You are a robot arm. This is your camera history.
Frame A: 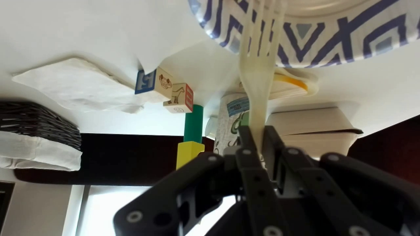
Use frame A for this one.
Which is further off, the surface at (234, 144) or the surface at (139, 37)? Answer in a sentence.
The surface at (234, 144) is the farther one.
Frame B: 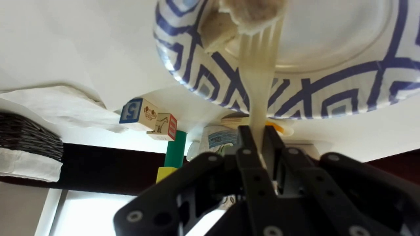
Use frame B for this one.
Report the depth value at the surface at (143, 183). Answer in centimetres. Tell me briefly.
About 108.5 cm.
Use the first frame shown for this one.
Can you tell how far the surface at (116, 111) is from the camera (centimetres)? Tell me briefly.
About 41.3 cm from the camera.
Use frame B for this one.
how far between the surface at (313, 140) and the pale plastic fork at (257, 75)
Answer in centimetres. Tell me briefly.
26.0 cm
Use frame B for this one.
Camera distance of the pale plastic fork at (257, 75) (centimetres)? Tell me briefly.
16.3 cm from the camera.
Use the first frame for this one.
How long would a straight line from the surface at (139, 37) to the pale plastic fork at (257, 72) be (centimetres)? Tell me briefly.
About 12.2 cm, straight-line.
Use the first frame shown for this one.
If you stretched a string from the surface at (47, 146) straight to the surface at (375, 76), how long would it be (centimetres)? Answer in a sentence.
The distance is about 47.8 cm.
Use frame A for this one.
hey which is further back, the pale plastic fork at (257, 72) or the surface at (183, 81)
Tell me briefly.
Probably the surface at (183, 81).
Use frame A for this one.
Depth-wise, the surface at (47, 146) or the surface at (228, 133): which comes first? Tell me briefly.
Going with the surface at (228, 133).
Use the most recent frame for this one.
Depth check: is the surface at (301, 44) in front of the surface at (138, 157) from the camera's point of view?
Yes
